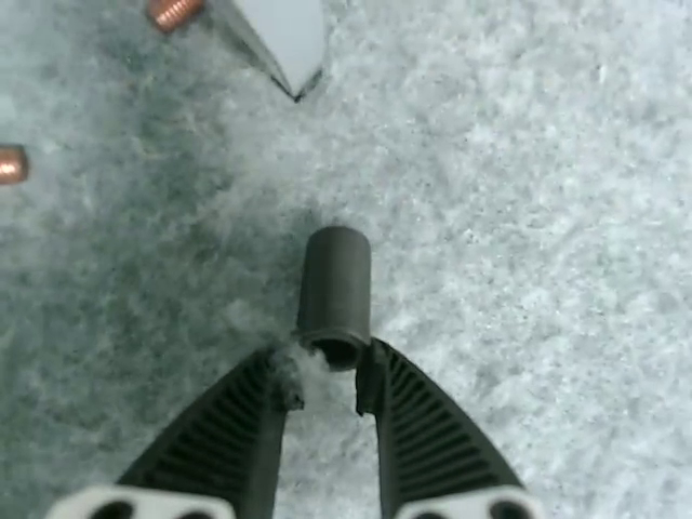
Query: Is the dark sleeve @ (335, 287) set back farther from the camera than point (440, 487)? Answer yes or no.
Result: Yes.
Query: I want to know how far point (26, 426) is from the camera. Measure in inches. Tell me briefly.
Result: Relative to the camera, point (26, 426) sits at a depth of 4.6in.
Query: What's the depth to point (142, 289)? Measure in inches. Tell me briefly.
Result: The depth of point (142, 289) is 5.0in.
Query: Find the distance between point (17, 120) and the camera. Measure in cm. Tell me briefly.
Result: From the lens, point (17, 120) is about 12.9cm away.
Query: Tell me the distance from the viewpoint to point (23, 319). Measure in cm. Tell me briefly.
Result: Relative to the camera, point (23, 319) sits at a depth of 12.1cm.
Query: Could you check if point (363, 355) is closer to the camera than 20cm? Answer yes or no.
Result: Yes.
